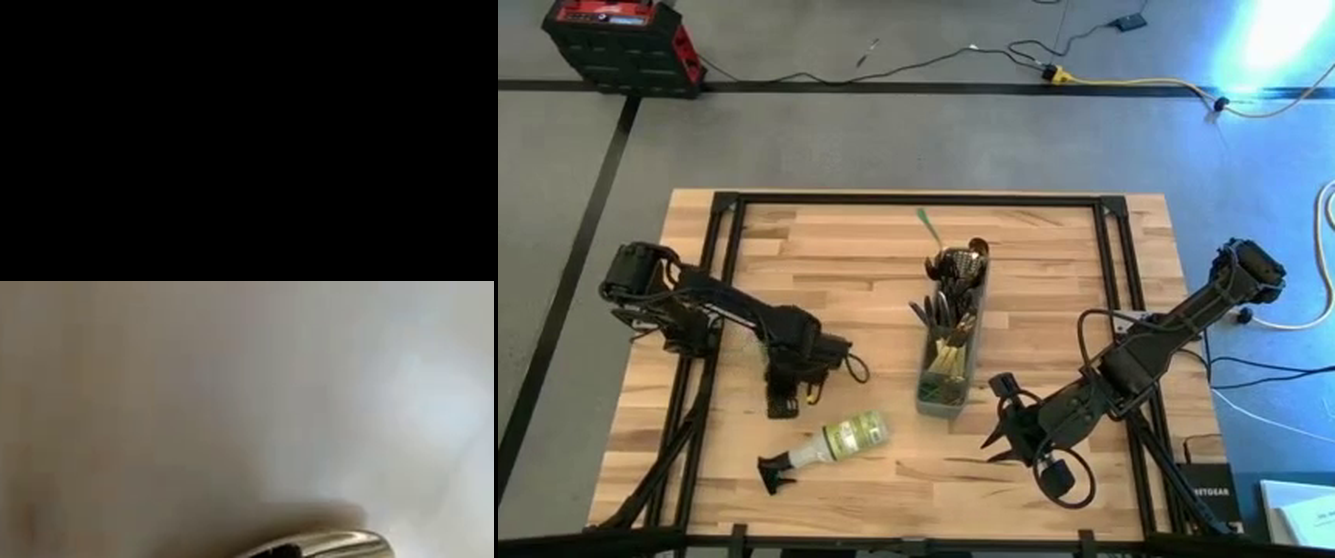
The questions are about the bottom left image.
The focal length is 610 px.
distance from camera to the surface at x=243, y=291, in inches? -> 3.0 in
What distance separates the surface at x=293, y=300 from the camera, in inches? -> 3.2 in
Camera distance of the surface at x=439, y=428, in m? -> 0.108 m
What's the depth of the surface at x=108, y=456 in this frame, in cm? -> 8.2 cm
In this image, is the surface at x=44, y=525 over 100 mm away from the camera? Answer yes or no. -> no
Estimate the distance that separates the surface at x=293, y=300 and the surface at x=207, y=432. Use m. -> 0.022 m
